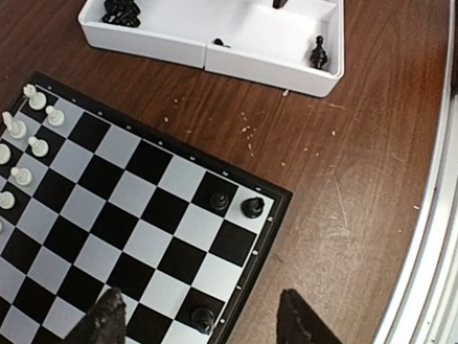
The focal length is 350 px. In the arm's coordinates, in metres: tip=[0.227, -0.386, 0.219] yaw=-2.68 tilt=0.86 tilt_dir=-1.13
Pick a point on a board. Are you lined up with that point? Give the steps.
Board: pixel (113, 212)
Going straight down, the gripper lands at: (197, 289)
Error right in the image ~ -0.071 m
Error up in the image ~ 0.062 m
Image right, in the arm's axes = (cos(yaw), sin(yaw)) = (cos(-2.68), sin(-2.68)) = (-0.895, -0.445)
Image up, in the arm's axes = (-sin(yaw), cos(yaw)) = (0.445, -0.895)
Move = error right * image right + error up * image up = -0.071 * (-0.895, -0.445) + 0.062 * (0.445, -0.895) = (0.091, -0.024) m
Goal = tip + move = (0.227, -0.386) + (0.091, -0.024) = (0.318, -0.410) m
Length of the move = sqrt(0.091**2 + (-0.024)**2) = 0.094 m
Lined up (within 0.02 m)? 0.094 >= 0.02, so no
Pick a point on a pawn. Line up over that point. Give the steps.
Pawn: pixel (55, 116)
Going straight down, the gripper lands at: (197, 289)
Error right in the image ~ -0.132 m
Error up in the image ~ 0.145 m
Image right, in the arm's axes = (cos(yaw), sin(yaw)) = (cos(-2.68), sin(-2.68)) = (-0.895, -0.445)
Image up, in the arm's axes = (-sin(yaw), cos(yaw)) = (0.445, -0.895)
Move = error right * image right + error up * image up = -0.132 * (-0.895, -0.445) + 0.145 * (0.445, -0.895) = (0.183, -0.071) m
Goal = tip + move = (0.227, -0.386) + (0.183, -0.071) = (0.410, -0.457) m
Length of the move = sqrt(0.183**2 + (-0.071)**2) = 0.196 m
Lined up to begin with (within 0.02 m)? 0.196 >= 0.02, so no
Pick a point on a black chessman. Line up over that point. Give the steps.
Black chessman: pixel (122, 12)
Going straight down, the gripper lands at: (197, 289)
Error right in the image ~ -0.084 m
Error up in the image ~ 0.278 m
Image right, in the arm's axes = (cos(yaw), sin(yaw)) = (cos(-2.68), sin(-2.68)) = (-0.895, -0.445)
Image up, in the arm's axes = (-sin(yaw), cos(yaw)) = (0.445, -0.895)
Move = error right * image right + error up * image up = -0.084 * (-0.895, -0.445) + 0.278 * (0.445, -0.895) = (0.199, -0.211) m
Goal = tip + move = (0.227, -0.386) + (0.199, -0.211) = (0.426, -0.597) m
Length of the move = sqrt(0.199**2 + (-0.211)**2) = 0.290 m
Lined up to begin with (within 0.02 m)? 0.290 >= 0.02, so no
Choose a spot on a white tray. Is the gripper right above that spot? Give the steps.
White tray: pixel (190, 3)
Going straight down, the gripper lands at: (197, 289)
Error right in the image ~ -0.010 m
Error up in the image ~ 0.300 m
Image right, in the arm's axes = (cos(yaw), sin(yaw)) = (cos(-2.68), sin(-2.68)) = (-0.895, -0.445)
Image up, in the arm's axes = (-sin(yaw), cos(yaw)) = (0.445, -0.895)
Move = error right * image right + error up * image up = -0.010 * (-0.895, -0.445) + 0.300 * (0.445, -0.895) = (0.142, -0.264) m
Goal = tip + move = (0.227, -0.386) + (0.142, -0.264) = (0.369, -0.650) m
Length of the move = sqrt(0.142**2 + (-0.264)**2) = 0.300 m
Lined up (within 0.02 m)? 0.300 >= 0.02, so no
